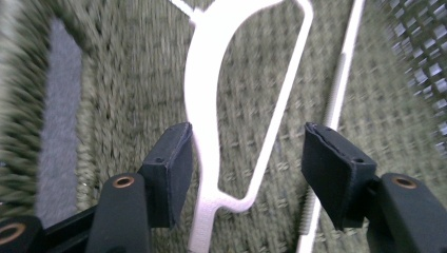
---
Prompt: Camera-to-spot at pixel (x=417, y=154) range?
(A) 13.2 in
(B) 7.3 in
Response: (B) 7.3 in

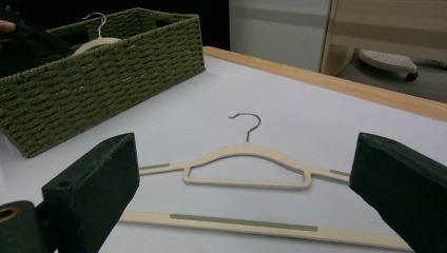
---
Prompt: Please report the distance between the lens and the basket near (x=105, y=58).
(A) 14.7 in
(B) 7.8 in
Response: (A) 14.7 in

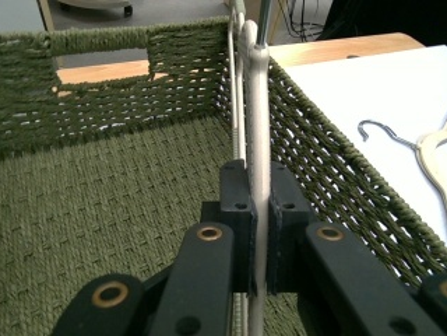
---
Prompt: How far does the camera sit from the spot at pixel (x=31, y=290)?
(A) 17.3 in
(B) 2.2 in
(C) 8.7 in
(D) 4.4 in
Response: (C) 8.7 in

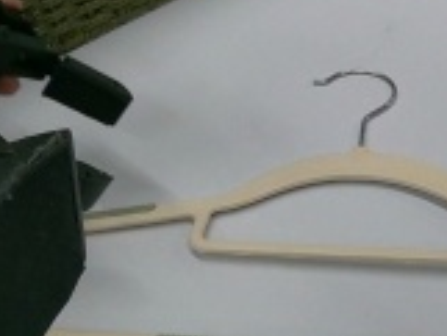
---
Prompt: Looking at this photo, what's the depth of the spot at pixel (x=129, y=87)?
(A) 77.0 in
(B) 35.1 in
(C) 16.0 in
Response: (C) 16.0 in

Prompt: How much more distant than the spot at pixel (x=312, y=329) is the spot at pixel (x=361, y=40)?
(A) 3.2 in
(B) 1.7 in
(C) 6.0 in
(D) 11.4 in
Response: (C) 6.0 in

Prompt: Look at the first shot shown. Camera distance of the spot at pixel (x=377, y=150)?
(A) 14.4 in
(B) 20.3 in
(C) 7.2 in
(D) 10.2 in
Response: (C) 7.2 in

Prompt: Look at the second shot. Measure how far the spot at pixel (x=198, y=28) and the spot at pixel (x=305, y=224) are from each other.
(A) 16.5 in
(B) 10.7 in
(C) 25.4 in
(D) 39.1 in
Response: (A) 16.5 in

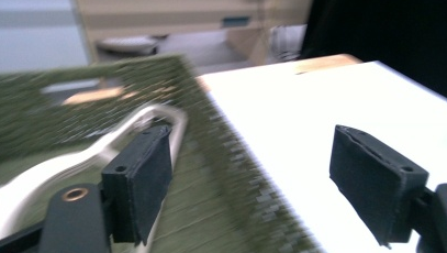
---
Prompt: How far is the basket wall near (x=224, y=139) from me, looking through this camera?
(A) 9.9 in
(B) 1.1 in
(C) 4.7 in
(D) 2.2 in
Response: (A) 9.9 in

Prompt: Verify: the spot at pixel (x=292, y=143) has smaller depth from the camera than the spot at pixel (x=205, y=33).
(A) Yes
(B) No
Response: (A) Yes

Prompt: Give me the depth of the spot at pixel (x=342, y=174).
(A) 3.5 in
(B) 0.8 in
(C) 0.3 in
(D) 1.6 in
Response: (A) 3.5 in

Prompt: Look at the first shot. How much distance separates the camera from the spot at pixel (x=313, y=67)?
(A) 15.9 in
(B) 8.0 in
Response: (B) 8.0 in

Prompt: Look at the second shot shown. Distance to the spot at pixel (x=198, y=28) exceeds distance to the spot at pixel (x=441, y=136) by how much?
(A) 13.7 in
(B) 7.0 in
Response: (B) 7.0 in

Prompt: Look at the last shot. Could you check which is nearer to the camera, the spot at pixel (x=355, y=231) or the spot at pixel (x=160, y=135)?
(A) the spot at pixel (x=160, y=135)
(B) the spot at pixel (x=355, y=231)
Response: (A) the spot at pixel (x=160, y=135)

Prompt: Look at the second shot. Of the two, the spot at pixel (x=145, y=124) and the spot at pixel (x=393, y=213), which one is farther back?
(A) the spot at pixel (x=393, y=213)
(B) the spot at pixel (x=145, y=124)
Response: (B) the spot at pixel (x=145, y=124)

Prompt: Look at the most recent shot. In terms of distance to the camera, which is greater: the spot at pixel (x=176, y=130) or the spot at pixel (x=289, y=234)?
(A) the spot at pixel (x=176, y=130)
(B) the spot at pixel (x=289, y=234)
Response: (A) the spot at pixel (x=176, y=130)

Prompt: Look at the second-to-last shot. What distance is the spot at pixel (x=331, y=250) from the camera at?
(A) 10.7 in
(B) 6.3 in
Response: (A) 10.7 in

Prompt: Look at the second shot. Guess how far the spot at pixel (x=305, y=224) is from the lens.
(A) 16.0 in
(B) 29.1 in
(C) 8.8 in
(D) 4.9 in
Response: (C) 8.8 in

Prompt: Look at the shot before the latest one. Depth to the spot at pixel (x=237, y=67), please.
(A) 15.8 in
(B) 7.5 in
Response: (A) 15.8 in

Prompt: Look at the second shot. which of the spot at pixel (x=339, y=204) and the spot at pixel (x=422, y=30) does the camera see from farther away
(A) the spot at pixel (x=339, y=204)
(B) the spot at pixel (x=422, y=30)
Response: (B) the spot at pixel (x=422, y=30)

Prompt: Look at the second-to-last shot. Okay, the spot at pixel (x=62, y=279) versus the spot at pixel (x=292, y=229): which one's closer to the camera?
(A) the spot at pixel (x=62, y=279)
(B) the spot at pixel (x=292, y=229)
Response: (A) the spot at pixel (x=62, y=279)

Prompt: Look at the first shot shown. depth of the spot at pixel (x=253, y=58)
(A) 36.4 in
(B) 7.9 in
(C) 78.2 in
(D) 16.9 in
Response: (B) 7.9 in

